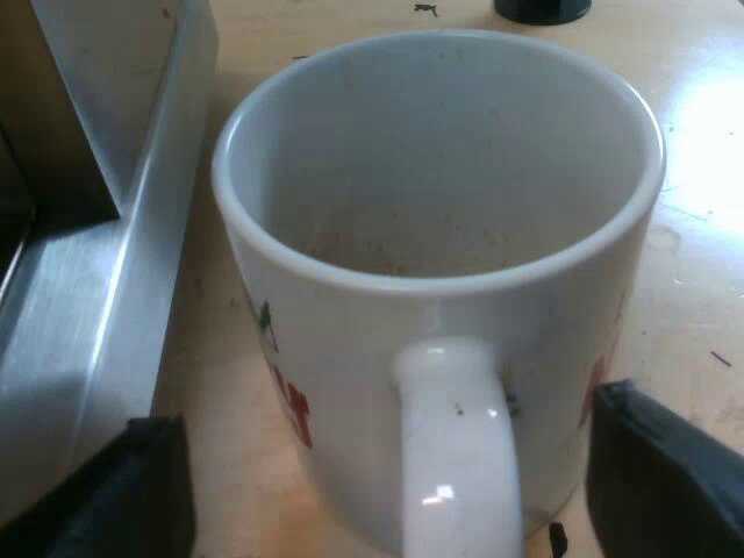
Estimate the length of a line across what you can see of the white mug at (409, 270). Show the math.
Actual span ≈ 11.8 cm
Edge pixels: (342, 519), (475, 31)
Span in the image = √((475 − 342)² + (519 − 31)²) = 506 px
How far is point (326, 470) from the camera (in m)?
0.161
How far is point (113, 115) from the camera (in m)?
0.191
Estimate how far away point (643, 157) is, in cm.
13.1
